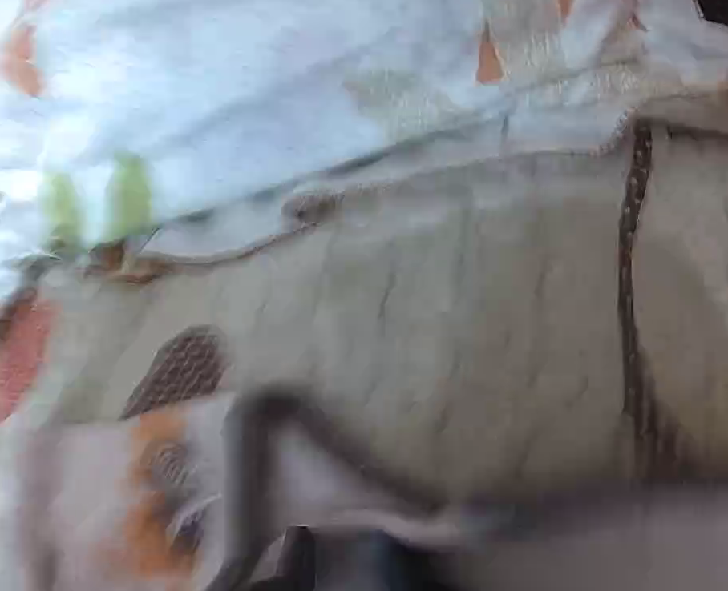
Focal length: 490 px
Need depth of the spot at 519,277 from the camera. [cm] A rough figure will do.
13 cm
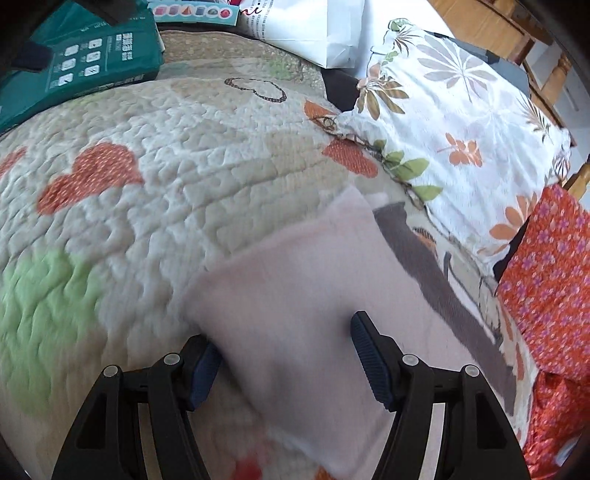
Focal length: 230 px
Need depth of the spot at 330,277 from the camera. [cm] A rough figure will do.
14 cm
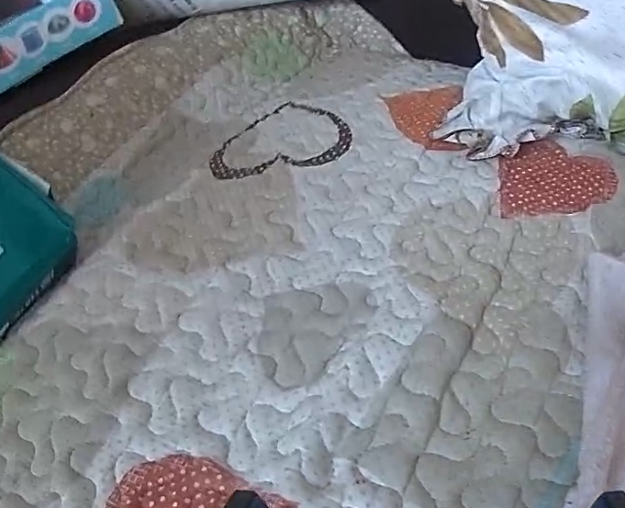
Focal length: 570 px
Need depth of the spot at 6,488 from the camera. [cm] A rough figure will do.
22 cm
